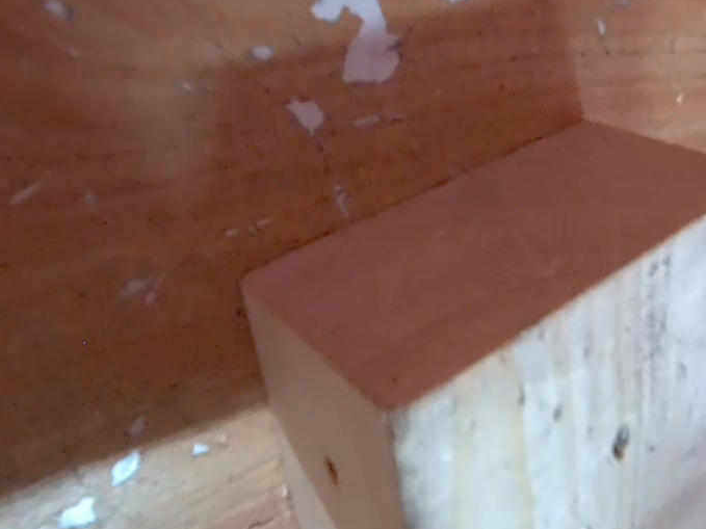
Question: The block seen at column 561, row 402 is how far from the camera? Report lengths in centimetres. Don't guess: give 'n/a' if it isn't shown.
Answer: 9.3 cm.

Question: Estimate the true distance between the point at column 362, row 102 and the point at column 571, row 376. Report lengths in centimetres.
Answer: 4.9 cm.

